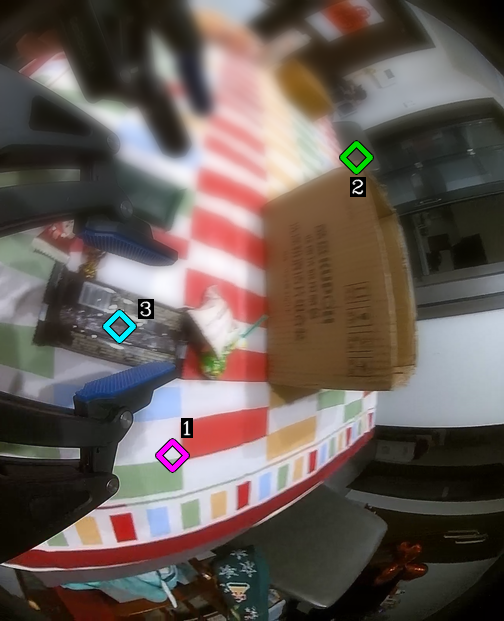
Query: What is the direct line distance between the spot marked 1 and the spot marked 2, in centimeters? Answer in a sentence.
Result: I'd say 103.0 cm.
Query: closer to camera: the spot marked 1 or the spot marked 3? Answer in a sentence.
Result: The spot marked 3 sits closer.
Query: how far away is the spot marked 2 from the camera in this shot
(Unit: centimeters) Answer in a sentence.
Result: It's roughly 69.1 cm from the lens.
